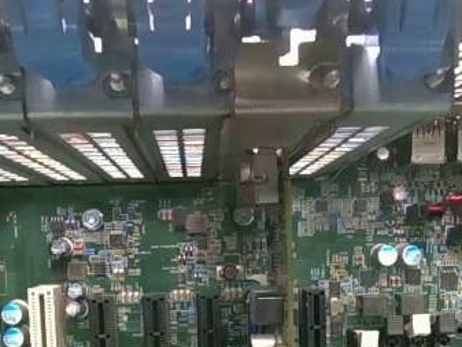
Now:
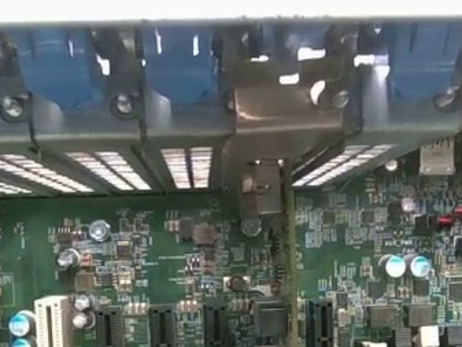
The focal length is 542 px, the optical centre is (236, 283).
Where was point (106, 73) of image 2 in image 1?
[98, 51]
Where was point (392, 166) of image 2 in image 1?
[384, 155]
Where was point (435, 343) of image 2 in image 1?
[426, 331]
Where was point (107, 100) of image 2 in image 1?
[100, 78]
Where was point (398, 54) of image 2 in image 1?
[388, 32]
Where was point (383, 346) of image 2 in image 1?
[375, 333]
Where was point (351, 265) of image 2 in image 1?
[344, 254]
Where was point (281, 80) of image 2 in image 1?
[274, 61]
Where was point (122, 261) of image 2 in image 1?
[115, 250]
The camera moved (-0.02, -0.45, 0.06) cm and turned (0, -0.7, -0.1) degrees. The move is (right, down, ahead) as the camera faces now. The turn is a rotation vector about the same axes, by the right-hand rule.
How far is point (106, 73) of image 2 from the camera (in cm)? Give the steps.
In image 1: (98, 51)
Lens distortion: small
With the camera's turn undone = (98, 51) rotated by (0, 0.7, 0.1) degrees = (105, 51)
Shift in y = 51 - 73 = -22 px
Pixels from centre = 51 - 283 = -232 px
Depth = (focal length * move down - pixels from centre * move ahead) / shift = (542 * (-0.45) - (-232) * 0.06) / (-22) = (-243.9 - (-13.92)) / (-22) = -229.98 / (-22) = 10.5 cm
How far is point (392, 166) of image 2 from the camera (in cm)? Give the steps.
In image 1: (384, 155)
Lens distortion: small
With the camera's turn undone = (384, 155) rotated by (0, 0.7, 0.1) degrees = (391, 155)
Shift in y = 155 - 166 = -11 px
Pixels from centre = 155 - 283 = -128 px
Depth = (focal length * move down - pixels from centre * move ahead) / shift = (542 * (-0.45) - (-128) * 0.06) / (-11) = (-243.9 - (-7.68)) / (-11) = -236.22 / (-11) = 21.5 cm
